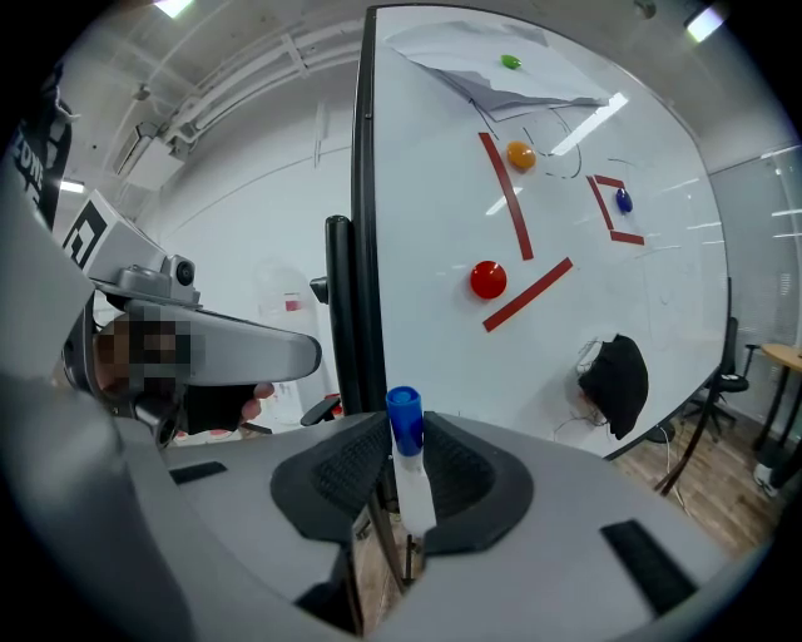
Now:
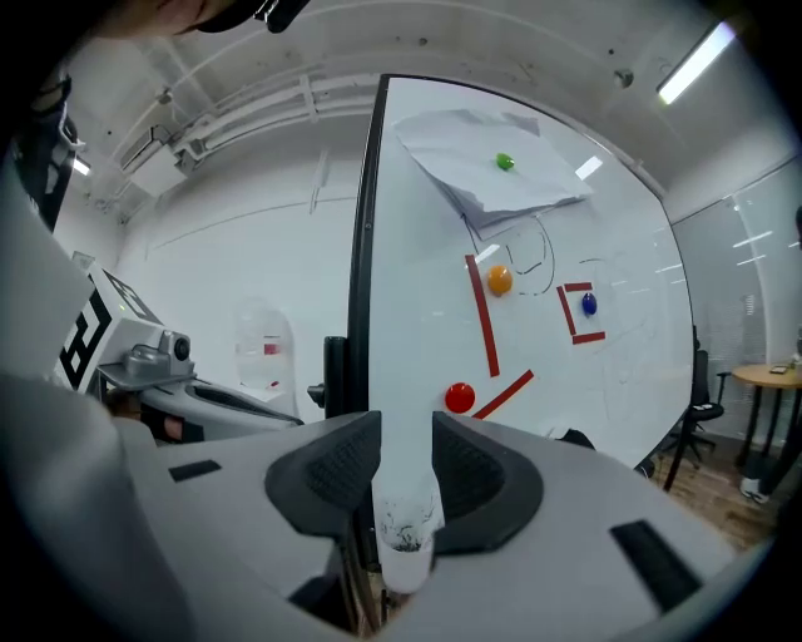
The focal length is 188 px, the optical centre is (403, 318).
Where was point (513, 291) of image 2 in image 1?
[538, 170]
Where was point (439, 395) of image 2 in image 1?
[463, 277]
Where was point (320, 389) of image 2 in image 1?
[322, 281]
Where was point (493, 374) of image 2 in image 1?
[525, 257]
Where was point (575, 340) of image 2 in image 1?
[614, 236]
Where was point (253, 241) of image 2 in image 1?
[262, 205]
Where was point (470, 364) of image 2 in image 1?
[497, 242]
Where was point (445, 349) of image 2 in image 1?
[466, 224]
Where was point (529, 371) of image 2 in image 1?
[567, 259]
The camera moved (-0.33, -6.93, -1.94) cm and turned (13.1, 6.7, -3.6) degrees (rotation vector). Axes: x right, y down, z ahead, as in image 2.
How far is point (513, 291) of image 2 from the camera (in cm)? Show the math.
In image 1: (538, 170)
Lens distortion: too large to triangulate
Depth by eye ≈ 19.1 cm
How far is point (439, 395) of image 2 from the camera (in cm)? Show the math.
In image 1: (463, 277)
Lens distortion: small
Without the rotation = (463, 277) rotated by (-13.1, -6.7, 3.6) degrees = (440, 324)
Parallax in y = 324 - 395 = -71 px
Pixels from centre = 324 - 318 = 6 px
Depth = (focal length × move down - pixels from centre × move ahead) / parallax = (188 × (-6.93) - 6 × (-1.94)) / (-71) = (-1302.84 - (-11.64)) / (-71) = -1291.2 / (-71) = 18.2 cm
